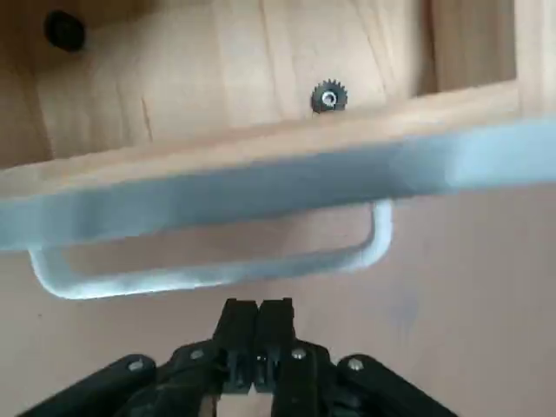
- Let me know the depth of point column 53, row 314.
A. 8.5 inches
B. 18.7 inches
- B. 18.7 inches
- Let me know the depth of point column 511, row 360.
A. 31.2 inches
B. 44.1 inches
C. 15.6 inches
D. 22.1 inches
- C. 15.6 inches
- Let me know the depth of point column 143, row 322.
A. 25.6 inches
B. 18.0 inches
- B. 18.0 inches
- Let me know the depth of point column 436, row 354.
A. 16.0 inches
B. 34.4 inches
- A. 16.0 inches
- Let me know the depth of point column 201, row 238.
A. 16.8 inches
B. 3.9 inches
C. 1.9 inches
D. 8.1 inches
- A. 16.8 inches
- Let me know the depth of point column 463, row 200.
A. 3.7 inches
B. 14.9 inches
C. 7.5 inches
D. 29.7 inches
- B. 14.9 inches
